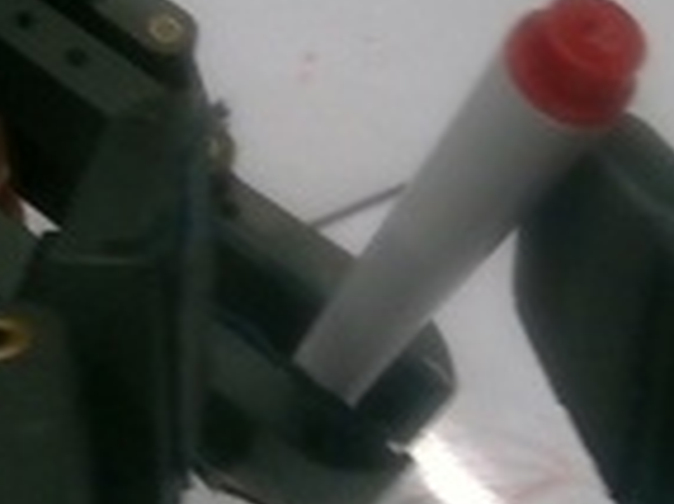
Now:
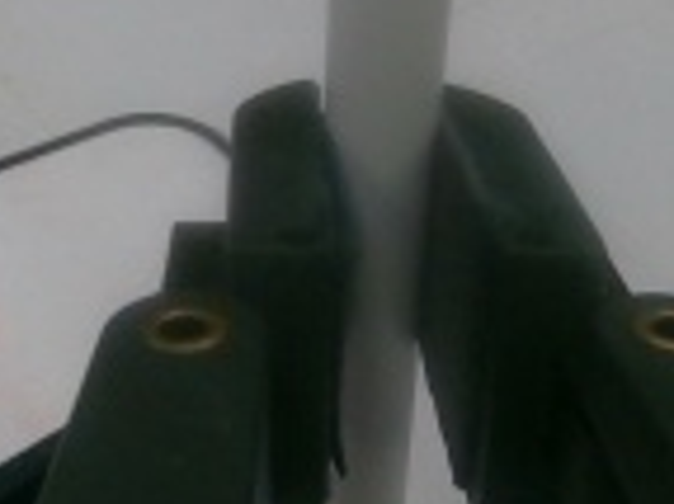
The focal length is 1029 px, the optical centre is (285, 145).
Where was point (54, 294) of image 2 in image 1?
hidden
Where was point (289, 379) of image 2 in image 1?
on the gripper
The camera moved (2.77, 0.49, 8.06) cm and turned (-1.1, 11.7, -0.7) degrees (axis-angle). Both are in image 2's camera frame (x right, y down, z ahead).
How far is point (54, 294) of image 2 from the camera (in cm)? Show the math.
In image 1: hidden, so can't triangulate
Estimated depth ≈ 19.3 cm
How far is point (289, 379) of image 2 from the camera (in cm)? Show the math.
In image 1: it moves with the camera, so can't triangulate
Estimated depth ≈ 7.9 cm
